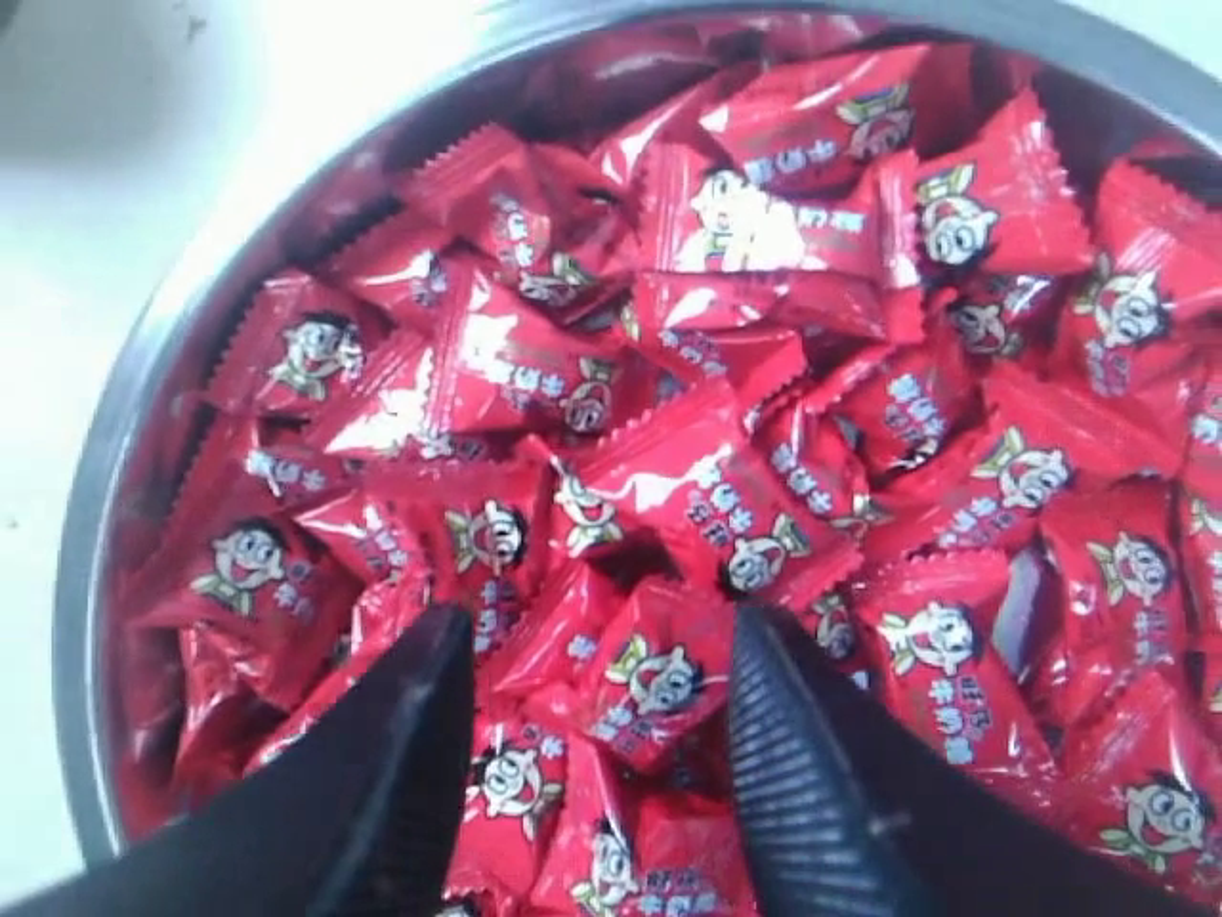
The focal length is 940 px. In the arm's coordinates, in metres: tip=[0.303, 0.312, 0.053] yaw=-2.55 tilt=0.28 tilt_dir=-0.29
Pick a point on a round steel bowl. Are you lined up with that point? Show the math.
Round steel bowl: pixel (115, 480)
Where the gripper would land: (634, 597)
Gap right in the picture ~ -0.088 m
Gap up in the picture ~ 0.013 m
Picture right, in the arm's axes = (cos(yaw), sin(yaw)) = (cos(-2.55), sin(-2.55)) = (-0.830, -0.558)
Picture up, in the arm's axes = (-sin(yaw), cos(yaw)) = (0.558, -0.830)
Move = gap right * picture right + gap up * picture up = -0.088 * (-0.830, -0.558) + 0.013 * (0.558, -0.830) = (0.080, 0.038) m
Goal = tip + move = (0.303, 0.312) + (0.080, 0.038) = (0.383, 0.350) m
Distance to move = sqrt(0.080**2 + 0.038**2) = 0.089 m
Lined up (within 0.02 m)? 0.089 >= 0.02, so no
